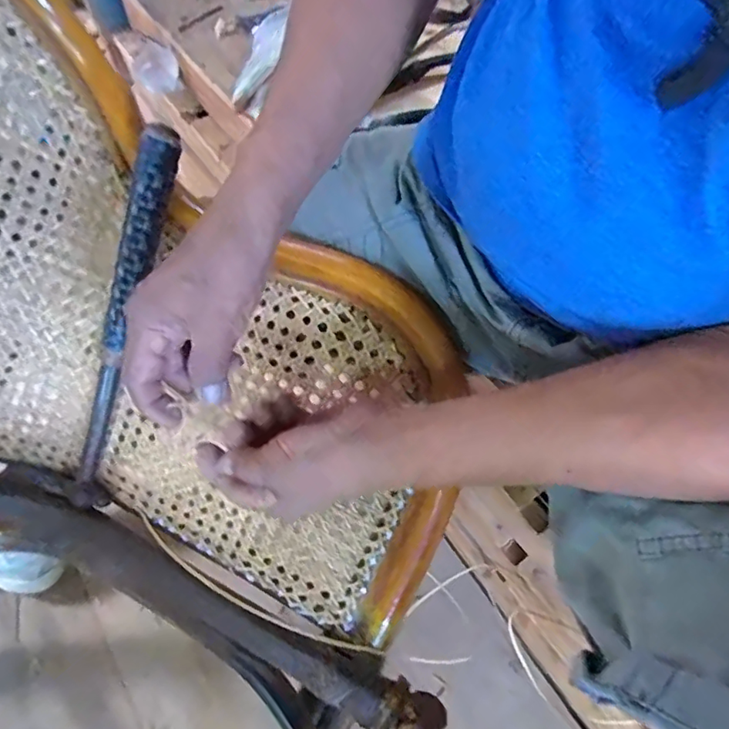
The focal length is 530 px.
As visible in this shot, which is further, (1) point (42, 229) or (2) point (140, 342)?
(1) point (42, 229)

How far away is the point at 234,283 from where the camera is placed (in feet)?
0.957

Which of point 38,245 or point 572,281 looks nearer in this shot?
point 572,281

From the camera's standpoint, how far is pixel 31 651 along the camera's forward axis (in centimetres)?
60.3

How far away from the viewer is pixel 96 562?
438 mm

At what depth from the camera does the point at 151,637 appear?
0.633 meters

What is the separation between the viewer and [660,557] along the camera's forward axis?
0.857ft

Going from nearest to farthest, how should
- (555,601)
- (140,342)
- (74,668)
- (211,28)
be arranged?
1. (140,342)
2. (555,601)
3. (74,668)
4. (211,28)

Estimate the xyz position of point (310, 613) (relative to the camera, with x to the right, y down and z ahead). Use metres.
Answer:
(-0.043, 0.197, 0.422)

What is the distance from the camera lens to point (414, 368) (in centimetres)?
38.8

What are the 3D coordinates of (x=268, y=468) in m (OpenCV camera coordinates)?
(-0.059, 0.064, 0.325)

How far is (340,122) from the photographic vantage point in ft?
1.045

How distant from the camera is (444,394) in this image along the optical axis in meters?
0.386

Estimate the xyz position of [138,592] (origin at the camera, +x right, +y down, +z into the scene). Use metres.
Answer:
(-0.184, 0.185, 0.433)

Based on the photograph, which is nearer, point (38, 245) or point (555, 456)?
point (555, 456)

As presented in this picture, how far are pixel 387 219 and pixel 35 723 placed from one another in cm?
63.8

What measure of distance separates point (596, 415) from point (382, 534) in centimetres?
19.9

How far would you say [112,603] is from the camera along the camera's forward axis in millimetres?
640

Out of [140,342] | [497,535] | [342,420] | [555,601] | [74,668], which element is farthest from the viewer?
[74,668]

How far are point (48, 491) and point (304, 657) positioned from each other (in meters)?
0.254

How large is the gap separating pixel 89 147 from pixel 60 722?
0.589 meters

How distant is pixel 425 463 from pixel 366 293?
15.4 centimetres

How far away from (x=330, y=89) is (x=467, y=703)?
0.618 meters
